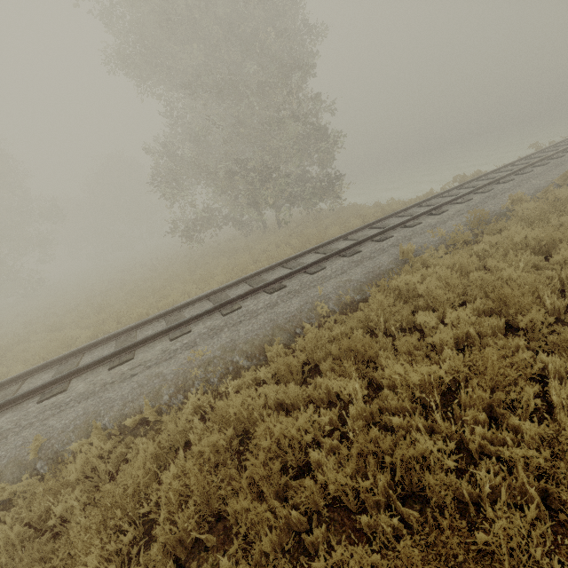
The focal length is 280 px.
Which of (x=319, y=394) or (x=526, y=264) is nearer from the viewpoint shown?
(x=319, y=394)

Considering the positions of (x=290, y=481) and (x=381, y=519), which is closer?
(x=381, y=519)

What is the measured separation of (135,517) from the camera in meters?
3.62

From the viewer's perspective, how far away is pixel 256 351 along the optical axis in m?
5.97

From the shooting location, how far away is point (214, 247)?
71.1ft

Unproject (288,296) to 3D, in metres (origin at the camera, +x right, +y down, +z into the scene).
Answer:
(0.13, 0.34, 7.54)

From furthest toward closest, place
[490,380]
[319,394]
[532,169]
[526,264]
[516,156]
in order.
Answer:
[516,156], [532,169], [526,264], [319,394], [490,380]

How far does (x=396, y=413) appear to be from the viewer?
3.88 m

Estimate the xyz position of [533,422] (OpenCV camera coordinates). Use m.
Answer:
(2.87, 1.60, 3.26)

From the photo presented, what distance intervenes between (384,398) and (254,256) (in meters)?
11.3

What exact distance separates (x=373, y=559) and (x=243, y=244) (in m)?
18.5

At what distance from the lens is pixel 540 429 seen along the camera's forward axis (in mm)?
2900

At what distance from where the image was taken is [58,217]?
28500 millimetres

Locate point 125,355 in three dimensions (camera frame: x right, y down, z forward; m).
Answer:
(-3.77, 1.70, 6.75)

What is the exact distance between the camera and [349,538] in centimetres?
278

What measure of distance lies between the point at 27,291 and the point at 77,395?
1141 inches

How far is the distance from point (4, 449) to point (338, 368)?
6.04m

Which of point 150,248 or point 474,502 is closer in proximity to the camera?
point 474,502

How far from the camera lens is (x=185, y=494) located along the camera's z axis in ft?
10.8

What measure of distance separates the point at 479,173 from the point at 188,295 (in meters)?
17.9

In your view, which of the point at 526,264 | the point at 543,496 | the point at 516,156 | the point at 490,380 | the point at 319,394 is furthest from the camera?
the point at 516,156

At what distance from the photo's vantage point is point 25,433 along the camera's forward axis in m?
5.30

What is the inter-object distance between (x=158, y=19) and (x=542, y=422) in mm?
20258
